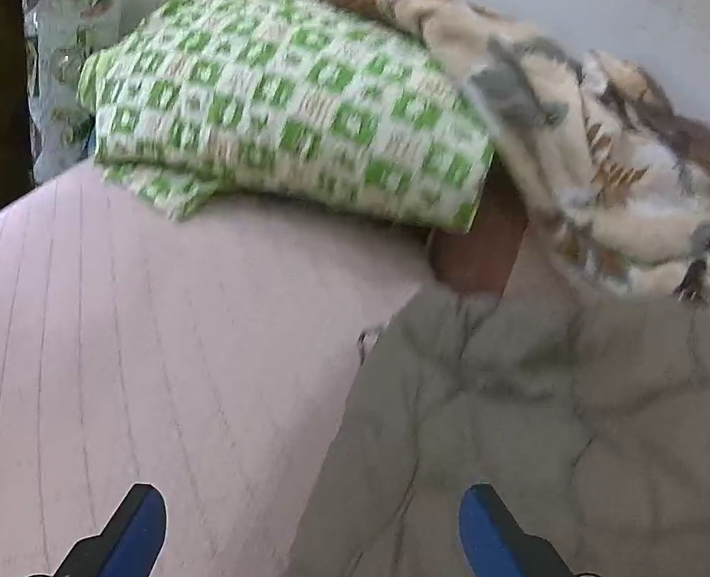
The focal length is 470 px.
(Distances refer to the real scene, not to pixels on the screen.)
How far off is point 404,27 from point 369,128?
161mm

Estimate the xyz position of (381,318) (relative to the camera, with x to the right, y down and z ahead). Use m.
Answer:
(0.026, 0.030, 0.475)

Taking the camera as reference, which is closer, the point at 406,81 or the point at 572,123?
the point at 406,81

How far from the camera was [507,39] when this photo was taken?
1.874 feet

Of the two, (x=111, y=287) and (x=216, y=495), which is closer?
(x=216, y=495)

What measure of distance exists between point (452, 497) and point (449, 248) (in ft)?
1.367

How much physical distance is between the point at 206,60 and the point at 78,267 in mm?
279

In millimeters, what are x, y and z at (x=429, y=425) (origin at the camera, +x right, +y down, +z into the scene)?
(43, 76, 256)

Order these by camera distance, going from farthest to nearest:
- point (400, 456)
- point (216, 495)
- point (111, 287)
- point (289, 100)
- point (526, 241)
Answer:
1. point (526, 241)
2. point (289, 100)
3. point (111, 287)
4. point (216, 495)
5. point (400, 456)

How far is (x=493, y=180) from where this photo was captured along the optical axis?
0.527 m

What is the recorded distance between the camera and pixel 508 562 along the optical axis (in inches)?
3.04

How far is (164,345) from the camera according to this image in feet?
1.219

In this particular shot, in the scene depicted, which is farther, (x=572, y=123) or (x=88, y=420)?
(x=572, y=123)

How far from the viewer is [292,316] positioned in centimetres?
43.9

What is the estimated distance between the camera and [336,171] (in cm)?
48.1

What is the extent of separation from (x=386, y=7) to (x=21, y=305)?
0.508m

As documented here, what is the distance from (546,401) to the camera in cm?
27.6

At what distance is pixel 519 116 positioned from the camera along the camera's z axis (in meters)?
0.454

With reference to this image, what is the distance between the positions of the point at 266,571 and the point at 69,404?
0.192 metres

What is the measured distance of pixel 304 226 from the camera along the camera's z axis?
56.4 cm

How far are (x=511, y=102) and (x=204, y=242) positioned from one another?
1.188 ft

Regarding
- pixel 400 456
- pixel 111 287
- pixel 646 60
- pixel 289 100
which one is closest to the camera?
pixel 400 456

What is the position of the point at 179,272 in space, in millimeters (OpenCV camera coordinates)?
(-175, -20, 453)
